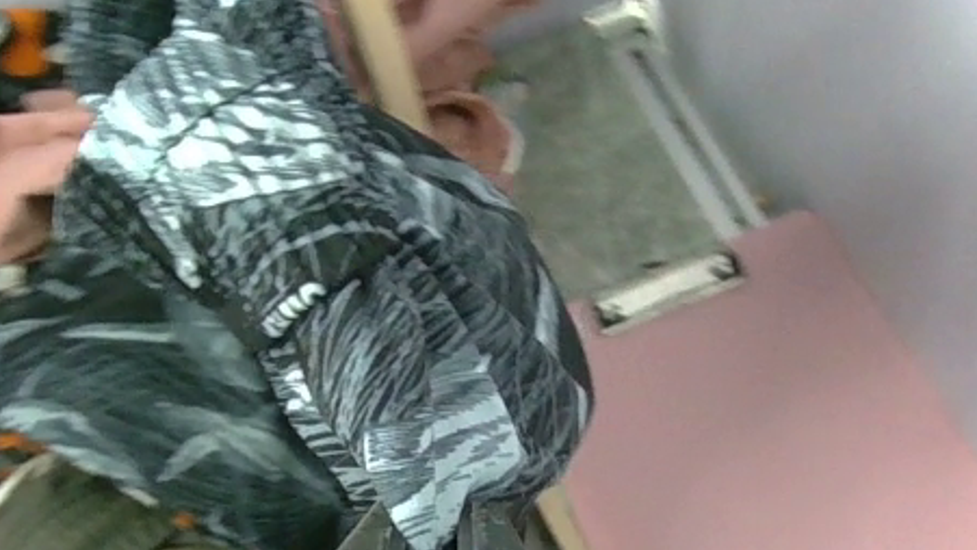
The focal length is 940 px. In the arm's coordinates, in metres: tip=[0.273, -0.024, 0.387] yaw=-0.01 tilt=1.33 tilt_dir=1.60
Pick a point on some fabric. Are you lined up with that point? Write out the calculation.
Fabric: at (367, 321)
Spot straight below the gripper: (442, 520)
Gap right in the picture: about -0.008 m
Gap up in the picture: about 0.025 m
Picture right, in the arm's axes = (cos(yaw), sin(yaw)) = (cos(-0.01), sin(-0.01)) = (1.000, -0.010)
Picture up, in the arm's axes = (-sin(yaw), cos(yaw)) = (0.010, 1.000)
Move = gap right * picture right + gap up * picture up = -0.008 * (1.000, -0.010) + 0.025 * (0.010, 1.000) = (-0.008, 0.025) m
New position = tip + move = (0.273, -0.024) + (-0.008, 0.025) = (0.265, 0.001) m
Distance to move = sqrt((-0.008)^2 + 0.025^2) = 0.026 m
Lined up (within 0.02 m)? 0.026 >= 0.02, so no
